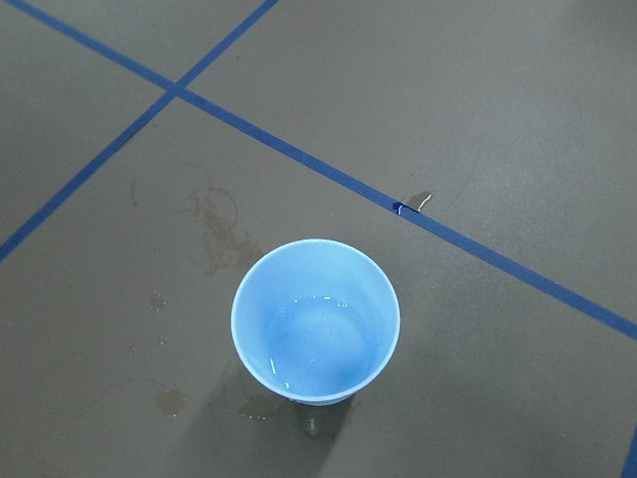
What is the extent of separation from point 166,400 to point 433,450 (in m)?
0.16

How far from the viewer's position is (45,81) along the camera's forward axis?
42.8 cm

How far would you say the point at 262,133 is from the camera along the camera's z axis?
0.38m

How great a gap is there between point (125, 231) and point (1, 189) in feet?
0.38

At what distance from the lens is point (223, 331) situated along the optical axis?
0.31 meters

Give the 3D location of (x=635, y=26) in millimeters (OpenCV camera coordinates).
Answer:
(280, -188, 415)

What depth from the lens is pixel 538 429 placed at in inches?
10.44

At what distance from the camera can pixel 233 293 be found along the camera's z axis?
318 millimetres

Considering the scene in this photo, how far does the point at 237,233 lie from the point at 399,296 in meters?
0.12

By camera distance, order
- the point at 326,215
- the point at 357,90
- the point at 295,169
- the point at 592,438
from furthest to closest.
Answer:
the point at 357,90, the point at 295,169, the point at 326,215, the point at 592,438

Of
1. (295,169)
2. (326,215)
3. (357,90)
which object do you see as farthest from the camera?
(357,90)

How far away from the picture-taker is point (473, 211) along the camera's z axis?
0.34 meters

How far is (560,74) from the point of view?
0.39 meters

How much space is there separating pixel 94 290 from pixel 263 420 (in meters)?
0.15

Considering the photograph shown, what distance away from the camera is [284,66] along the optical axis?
419 millimetres

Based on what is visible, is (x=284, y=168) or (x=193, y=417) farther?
(x=284, y=168)

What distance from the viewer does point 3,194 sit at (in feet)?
1.21

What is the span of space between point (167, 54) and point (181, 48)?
0.045 ft

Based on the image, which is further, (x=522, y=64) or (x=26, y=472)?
(x=522, y=64)

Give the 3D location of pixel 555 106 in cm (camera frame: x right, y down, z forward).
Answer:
(18.9, -10.6, 37.7)

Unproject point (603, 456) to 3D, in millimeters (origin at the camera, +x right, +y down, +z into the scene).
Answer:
(155, 119, 256)

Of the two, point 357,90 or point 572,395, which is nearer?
point 572,395

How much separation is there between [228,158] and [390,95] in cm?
14.4
